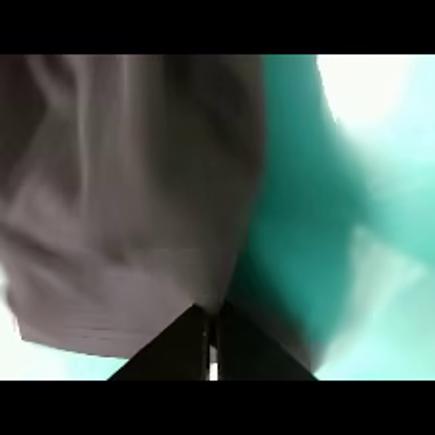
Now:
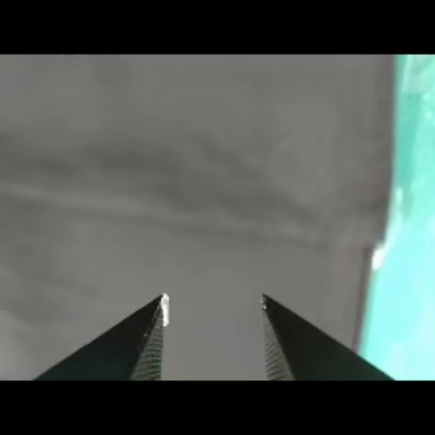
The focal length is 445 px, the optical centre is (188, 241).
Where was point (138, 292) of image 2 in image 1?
out of view
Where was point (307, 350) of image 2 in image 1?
on the gripper
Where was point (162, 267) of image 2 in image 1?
out of view
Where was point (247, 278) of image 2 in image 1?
out of view
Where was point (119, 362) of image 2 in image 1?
on the gripper
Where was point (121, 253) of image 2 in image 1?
out of view
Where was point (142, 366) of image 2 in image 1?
on the gripper
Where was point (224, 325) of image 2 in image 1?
out of view
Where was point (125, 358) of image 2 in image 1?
on the gripper
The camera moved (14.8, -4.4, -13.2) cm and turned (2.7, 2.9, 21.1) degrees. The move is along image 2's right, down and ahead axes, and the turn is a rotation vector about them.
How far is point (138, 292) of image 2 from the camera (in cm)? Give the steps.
Same point in image 1: out of view, so can't triangulate
Estimated depth ≈ 33.1 cm
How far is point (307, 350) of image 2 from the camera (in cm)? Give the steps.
Same point in image 1: it moves with the camera, so can't triangulate
Estimated depth ≈ 11.8 cm
